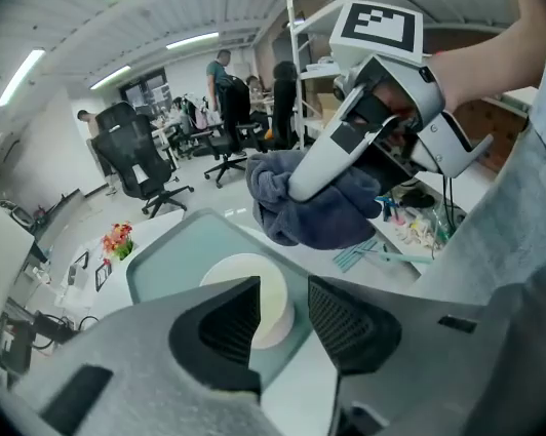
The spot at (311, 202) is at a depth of 0.13 m.
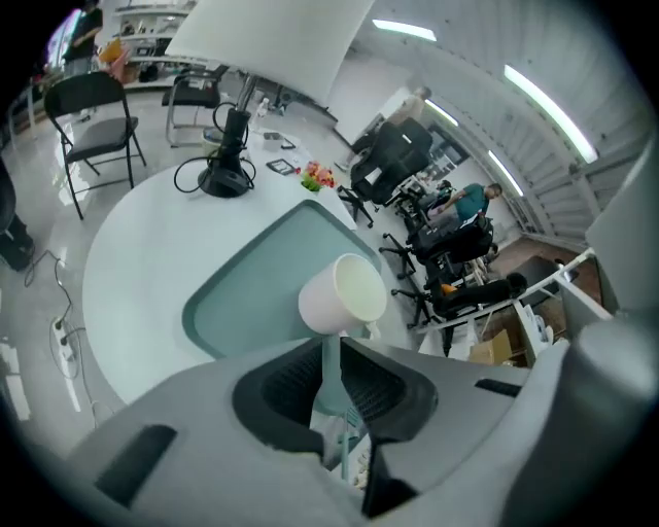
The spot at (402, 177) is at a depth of 1.21 m.
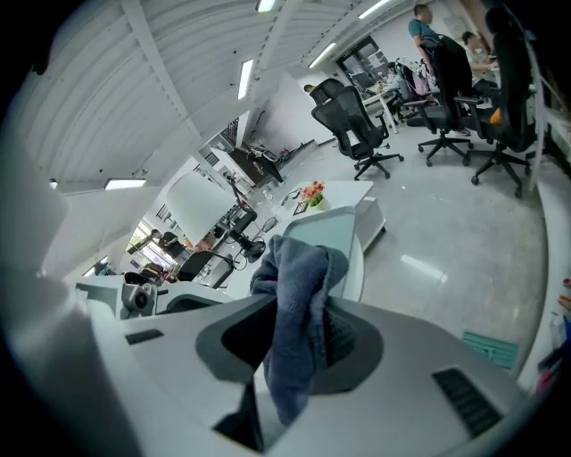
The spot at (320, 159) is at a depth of 3.28 m.
